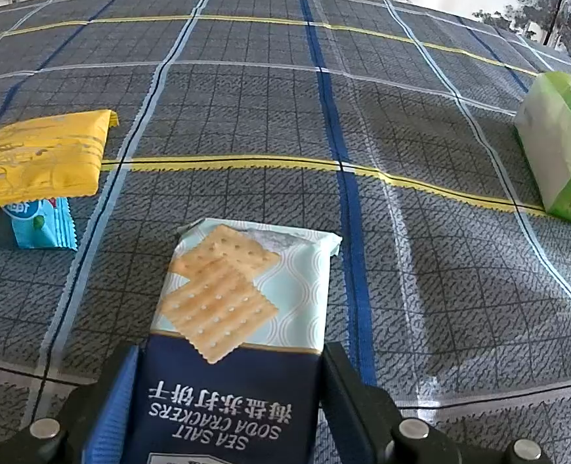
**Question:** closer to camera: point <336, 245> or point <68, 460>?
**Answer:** Point <68, 460>, by the look of it.

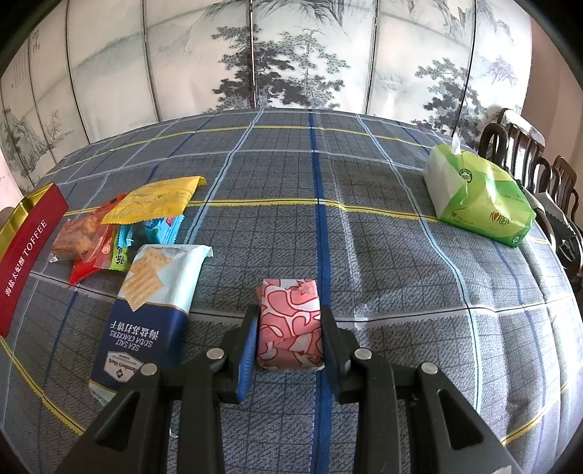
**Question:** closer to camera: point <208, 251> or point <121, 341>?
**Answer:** Point <121, 341>, by the look of it.

